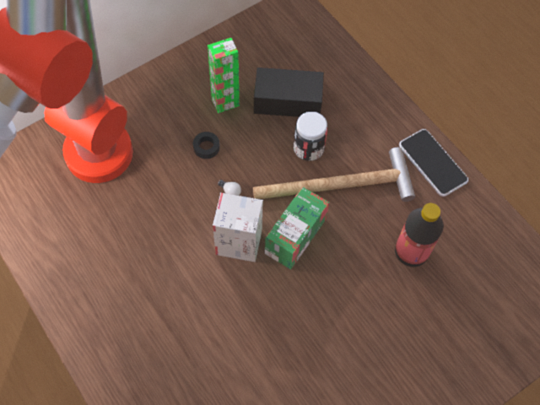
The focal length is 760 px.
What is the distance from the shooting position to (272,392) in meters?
1.337

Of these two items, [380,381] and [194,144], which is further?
[194,144]

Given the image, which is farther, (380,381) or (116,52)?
(116,52)

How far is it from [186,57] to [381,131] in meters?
0.457

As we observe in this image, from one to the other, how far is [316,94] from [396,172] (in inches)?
8.88

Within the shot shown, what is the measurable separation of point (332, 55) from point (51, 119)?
63.6 centimetres

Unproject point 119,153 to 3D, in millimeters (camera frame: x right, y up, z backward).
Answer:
(-302, 99, -1509)

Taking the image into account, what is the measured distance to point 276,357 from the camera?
1.366 metres

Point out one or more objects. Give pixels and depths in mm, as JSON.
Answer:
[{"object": "bulb", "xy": [230, 187], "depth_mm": 1484}, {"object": "box", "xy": [238, 227], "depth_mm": 1333}, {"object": "hammer", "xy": [348, 181], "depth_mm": 1505}]

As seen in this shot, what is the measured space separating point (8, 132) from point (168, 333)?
49.0 centimetres

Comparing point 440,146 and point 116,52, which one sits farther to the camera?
point 116,52

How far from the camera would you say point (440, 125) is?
2685mm

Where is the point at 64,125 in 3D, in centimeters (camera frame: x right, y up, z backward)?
(-37.9, 14.3, -138.1)

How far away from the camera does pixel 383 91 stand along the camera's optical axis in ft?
5.356

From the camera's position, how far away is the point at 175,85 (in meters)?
1.628

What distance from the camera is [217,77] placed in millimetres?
1486

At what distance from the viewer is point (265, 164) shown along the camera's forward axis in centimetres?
154.4

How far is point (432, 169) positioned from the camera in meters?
1.540
